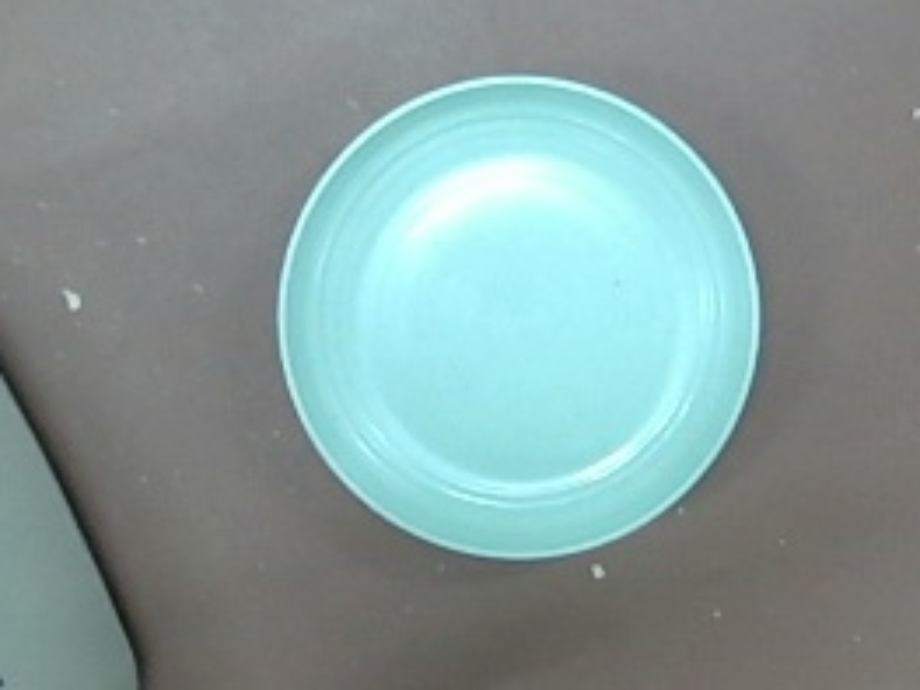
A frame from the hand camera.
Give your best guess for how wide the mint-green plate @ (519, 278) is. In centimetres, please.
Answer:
19.8
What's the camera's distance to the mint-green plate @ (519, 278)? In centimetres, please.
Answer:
57.4
